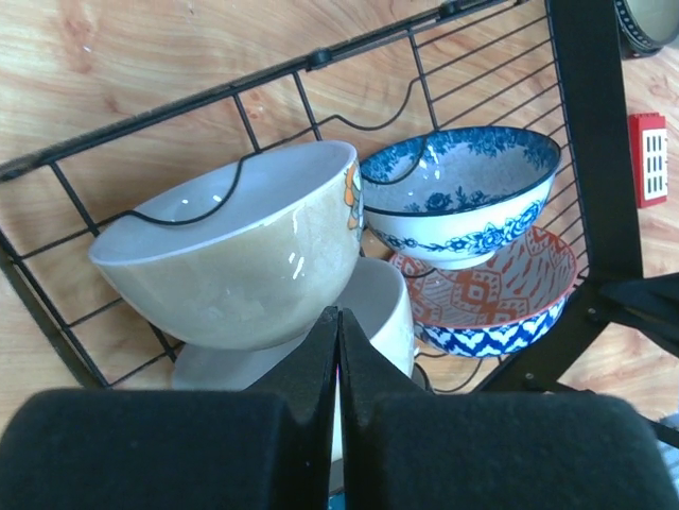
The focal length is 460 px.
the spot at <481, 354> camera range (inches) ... 10.0
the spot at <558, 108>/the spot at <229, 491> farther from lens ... spot at <558, 108>
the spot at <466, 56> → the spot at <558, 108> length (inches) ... 5.4
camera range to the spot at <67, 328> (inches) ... 8.6
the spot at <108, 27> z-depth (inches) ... 8.8
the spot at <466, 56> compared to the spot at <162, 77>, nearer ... spot at <162, 77>
